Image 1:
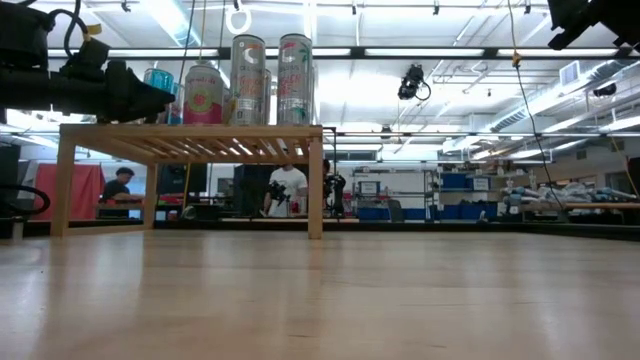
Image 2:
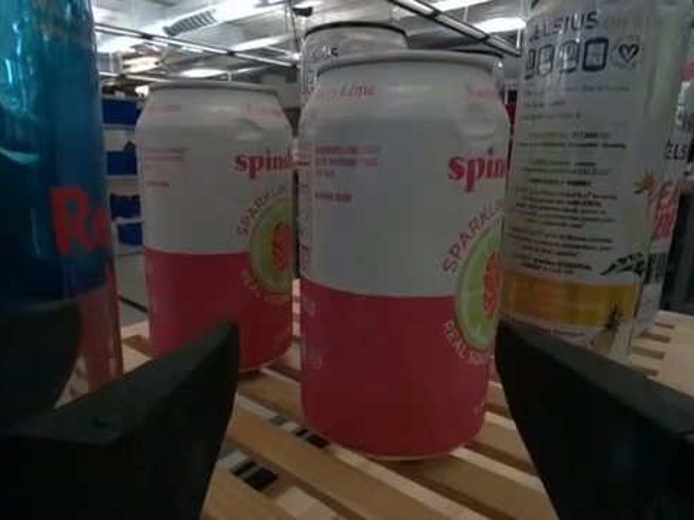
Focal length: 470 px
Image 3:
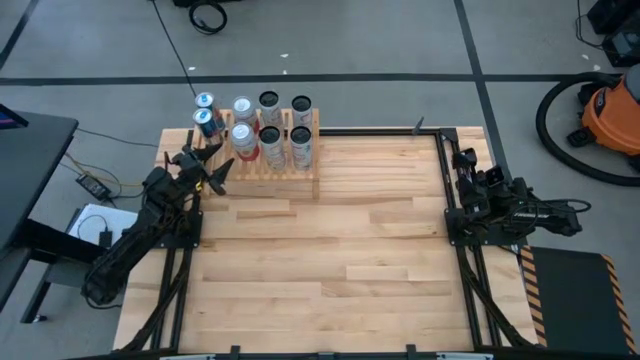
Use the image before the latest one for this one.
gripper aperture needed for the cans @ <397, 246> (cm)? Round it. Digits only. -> 6
